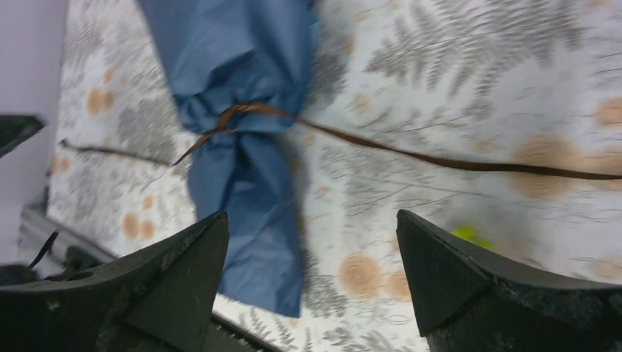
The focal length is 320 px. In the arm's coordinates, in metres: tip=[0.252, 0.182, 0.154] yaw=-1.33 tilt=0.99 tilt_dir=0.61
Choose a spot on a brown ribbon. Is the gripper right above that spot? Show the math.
Brown ribbon: pixel (255, 108)
Going straight down, the gripper lands at: (395, 203)
Offset right in the image ≈ -0.111 m
Offset up in the image ≈ 0.086 m
Image right, in the arm's axes = (cos(yaw), sin(yaw)) = (cos(-1.33), sin(-1.33)) = (0.238, -0.971)
Image up, in the arm's axes = (-sin(yaw), cos(yaw)) = (0.971, 0.238)
Move = offset right × image right + offset up × image up = -0.111 × (0.238, -0.971) + 0.086 × (0.971, 0.238) = (0.057, 0.128) m
Target = tip + move = (0.252, 0.182) + (0.057, 0.128) = (0.309, 0.310) m
Distance to move = √(0.057² + 0.128²) = 0.140 m
Lined up (within 0.02 m)? 0.140 ≥ 0.02, so no
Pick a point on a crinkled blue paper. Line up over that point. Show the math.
Crinkled blue paper: pixel (234, 44)
Going straight down, the gripper lands at: (395, 203)
Offset right in the image ≈ -0.101 m
Offset up in the image ≈ 0.127 m
Image right, in the arm's axes = (cos(yaw), sin(yaw)) = (cos(-1.33), sin(-1.33)) = (0.238, -0.971)
Image up, in the arm's axes = (-sin(yaw), cos(yaw)) = (0.971, 0.238)
Move = offset right × image right + offset up × image up = -0.101 × (0.238, -0.971) + 0.127 × (0.971, 0.238) = (0.099, 0.128) m
Target = tip + move = (0.252, 0.182) + (0.099, 0.128) = (0.351, 0.310) m
Distance to move = √(0.099² + 0.128²) = 0.162 m
Lined up to begin with (within 0.02 m)? 0.162 ≥ 0.02, so no
